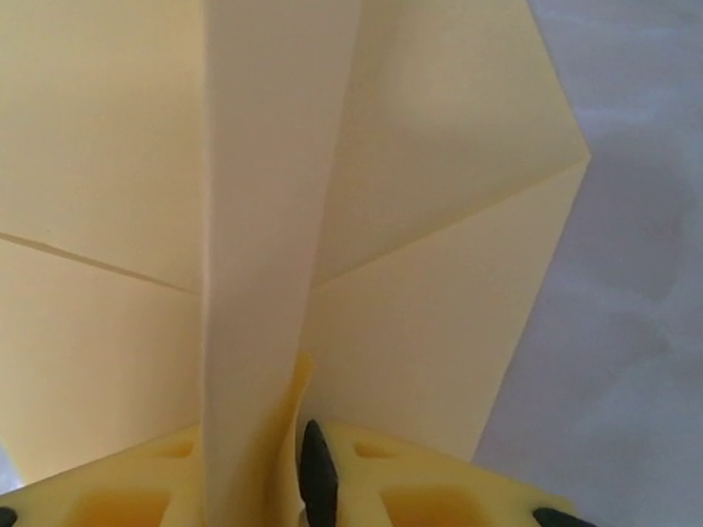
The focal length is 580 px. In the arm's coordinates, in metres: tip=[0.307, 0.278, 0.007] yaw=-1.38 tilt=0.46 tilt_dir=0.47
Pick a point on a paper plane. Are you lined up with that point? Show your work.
Paper plane: at (96, 135)
Spot straight below the gripper: (275, 448)
Gap right in the picture ≈ -0.028 m
Gap up in the picture ≈ 0.051 m
Picture right, in the arm's axes = (cos(yaw), sin(yaw)) = (cos(-1.38), sin(-1.38)) = (0.190, -0.982)
Picture up, in the arm's axes = (-sin(yaw), cos(yaw)) = (0.982, 0.190)
Move = gap right × picture right + gap up × picture up = -0.028 × (0.190, -0.982) + 0.051 × (0.982, 0.190) = (0.045, 0.037) m
Goal = tip + move = (0.307, 0.278) + (0.045, 0.037) = (0.352, 0.315) m
Length of the move = √(0.045² + 0.037²) = 0.058 m
Lined up (within 0.02 m)? 0.058 ≥ 0.02, so no
